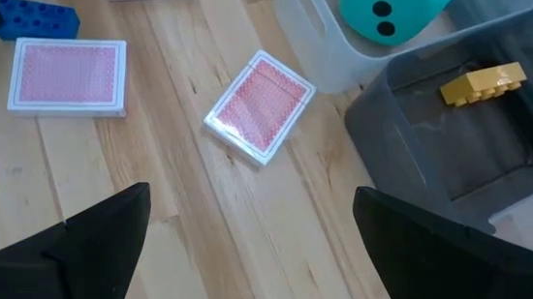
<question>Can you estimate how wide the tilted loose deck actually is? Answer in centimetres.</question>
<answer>6.7</answer>
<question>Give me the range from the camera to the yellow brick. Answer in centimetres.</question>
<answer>29.3</answer>
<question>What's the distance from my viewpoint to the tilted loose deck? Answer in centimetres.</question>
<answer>28.1</answer>
